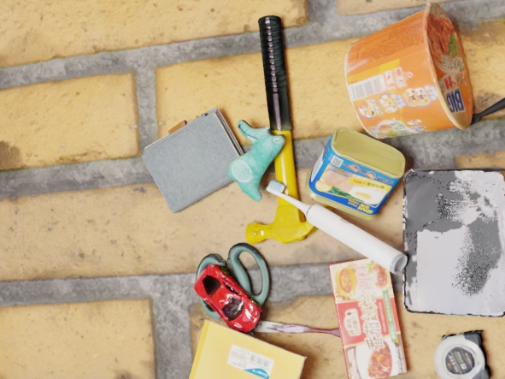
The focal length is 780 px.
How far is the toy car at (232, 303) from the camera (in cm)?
103.9
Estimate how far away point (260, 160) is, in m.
1.005
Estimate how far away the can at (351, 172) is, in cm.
96.3
